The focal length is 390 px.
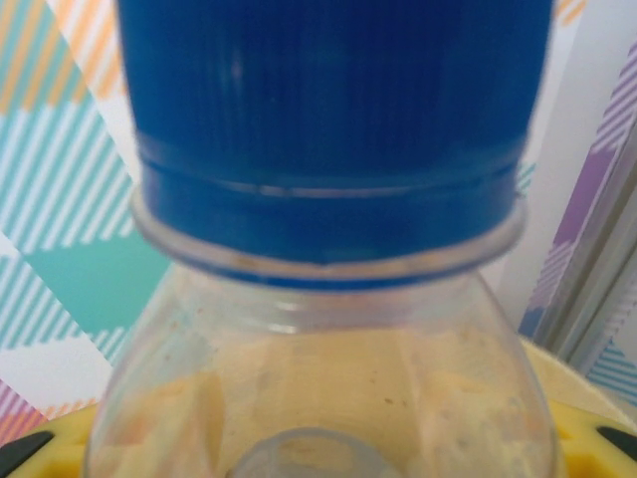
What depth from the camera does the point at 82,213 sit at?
238 millimetres

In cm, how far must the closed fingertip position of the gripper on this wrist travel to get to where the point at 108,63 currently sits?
18.5

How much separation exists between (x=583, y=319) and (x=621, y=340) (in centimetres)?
3.2

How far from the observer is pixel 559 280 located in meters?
0.36

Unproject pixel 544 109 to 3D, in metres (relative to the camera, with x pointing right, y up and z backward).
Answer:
(0.146, 0.083, -0.245)

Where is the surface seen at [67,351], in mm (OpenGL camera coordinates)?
(-200, -90, -315)

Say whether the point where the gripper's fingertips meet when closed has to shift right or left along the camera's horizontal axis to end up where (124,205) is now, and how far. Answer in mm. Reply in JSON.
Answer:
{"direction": "left", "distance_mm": 118}

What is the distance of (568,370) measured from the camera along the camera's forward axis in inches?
7.87

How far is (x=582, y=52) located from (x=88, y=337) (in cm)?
39.3

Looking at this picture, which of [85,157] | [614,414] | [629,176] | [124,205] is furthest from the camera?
[629,176]

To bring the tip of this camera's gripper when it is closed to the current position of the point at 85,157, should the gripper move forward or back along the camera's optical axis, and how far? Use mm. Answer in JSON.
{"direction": "forward", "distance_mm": 123}

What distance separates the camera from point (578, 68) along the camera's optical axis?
23.1 cm

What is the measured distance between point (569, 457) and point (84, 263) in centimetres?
28.2

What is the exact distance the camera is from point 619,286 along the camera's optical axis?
32.2 centimetres

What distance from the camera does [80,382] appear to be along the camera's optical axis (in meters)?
0.34

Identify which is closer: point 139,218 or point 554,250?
point 139,218

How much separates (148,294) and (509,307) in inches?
12.78

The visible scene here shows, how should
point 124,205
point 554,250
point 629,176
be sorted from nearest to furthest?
1. point 124,205
2. point 629,176
3. point 554,250

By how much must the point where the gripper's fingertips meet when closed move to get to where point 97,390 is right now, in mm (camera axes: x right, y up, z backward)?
(-200, -103, -263)

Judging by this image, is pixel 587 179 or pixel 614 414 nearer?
pixel 614 414

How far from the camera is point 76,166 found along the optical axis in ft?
0.72

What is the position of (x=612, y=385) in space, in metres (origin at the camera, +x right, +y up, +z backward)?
(0.281, -0.137, -0.365)

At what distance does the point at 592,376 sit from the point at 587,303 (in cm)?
9.9

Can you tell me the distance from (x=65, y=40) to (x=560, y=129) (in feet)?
0.95

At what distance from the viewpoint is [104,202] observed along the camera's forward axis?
0.774ft

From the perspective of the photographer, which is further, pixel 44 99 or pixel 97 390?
pixel 97 390

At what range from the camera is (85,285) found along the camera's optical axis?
0.901 ft
